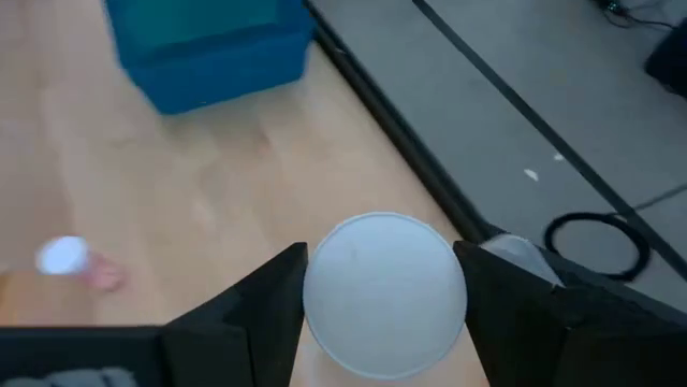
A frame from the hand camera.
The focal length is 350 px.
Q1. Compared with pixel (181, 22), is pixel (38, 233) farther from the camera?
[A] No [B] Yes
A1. [A]

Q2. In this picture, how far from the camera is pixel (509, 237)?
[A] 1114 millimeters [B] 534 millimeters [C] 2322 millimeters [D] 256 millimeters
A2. [D]

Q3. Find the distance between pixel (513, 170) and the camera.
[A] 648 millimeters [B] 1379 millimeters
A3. [B]

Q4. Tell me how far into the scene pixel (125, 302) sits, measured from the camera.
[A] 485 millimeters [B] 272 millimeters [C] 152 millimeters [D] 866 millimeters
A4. [B]

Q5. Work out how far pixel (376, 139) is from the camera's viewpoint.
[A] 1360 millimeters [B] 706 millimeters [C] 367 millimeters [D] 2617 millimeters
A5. [C]

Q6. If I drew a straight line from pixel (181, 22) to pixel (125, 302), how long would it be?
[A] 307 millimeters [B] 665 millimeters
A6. [A]

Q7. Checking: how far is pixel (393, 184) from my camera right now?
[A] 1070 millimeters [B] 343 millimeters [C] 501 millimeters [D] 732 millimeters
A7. [B]

